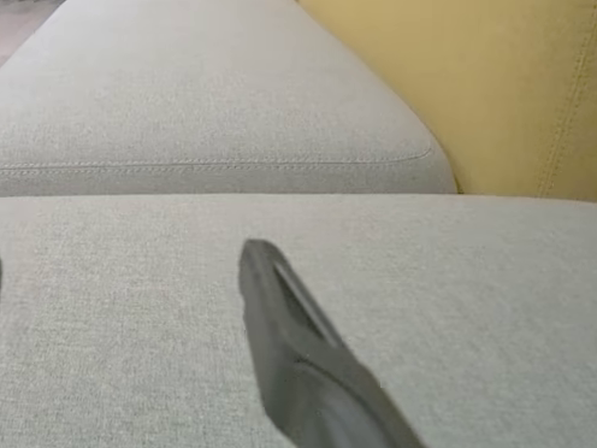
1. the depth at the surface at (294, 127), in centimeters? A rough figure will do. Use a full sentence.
The depth of the surface at (294, 127) is 62 cm.
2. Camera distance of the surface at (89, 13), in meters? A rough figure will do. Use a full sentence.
The z-distance from the camera to the surface at (89, 13) is 1.05 m.
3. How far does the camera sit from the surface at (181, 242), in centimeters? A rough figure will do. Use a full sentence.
Along the camera's viewing axis, the surface at (181, 242) is 35 cm out.
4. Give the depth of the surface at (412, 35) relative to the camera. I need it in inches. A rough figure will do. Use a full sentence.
From where the picture was taken, the surface at (412, 35) is about 32 in away.
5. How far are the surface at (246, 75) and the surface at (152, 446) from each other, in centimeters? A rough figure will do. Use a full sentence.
As the crow flies, the surface at (246, 75) to the surface at (152, 446) is 56 cm.
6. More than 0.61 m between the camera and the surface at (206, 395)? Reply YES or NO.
NO
